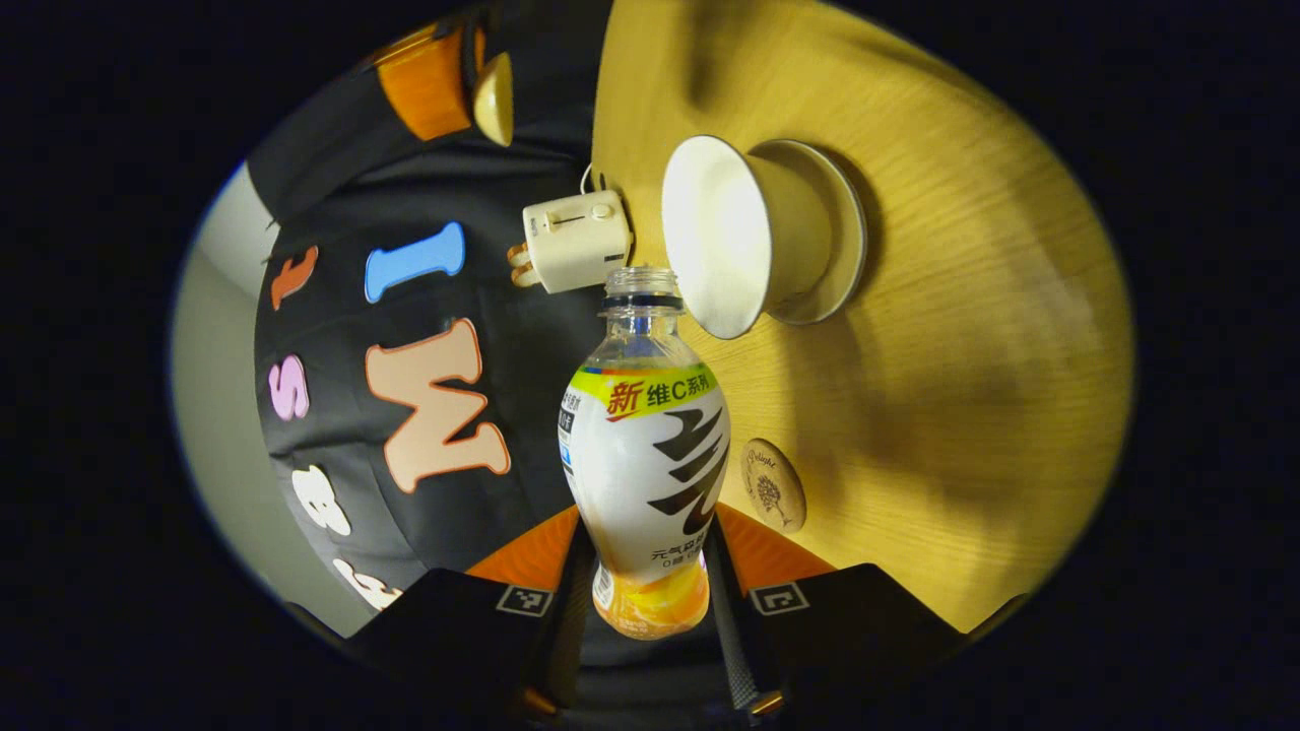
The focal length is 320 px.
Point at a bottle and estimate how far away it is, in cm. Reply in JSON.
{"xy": [648, 458], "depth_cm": 8.4}
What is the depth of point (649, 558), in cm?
9.4
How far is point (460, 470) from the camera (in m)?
0.582
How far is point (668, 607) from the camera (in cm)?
10.7
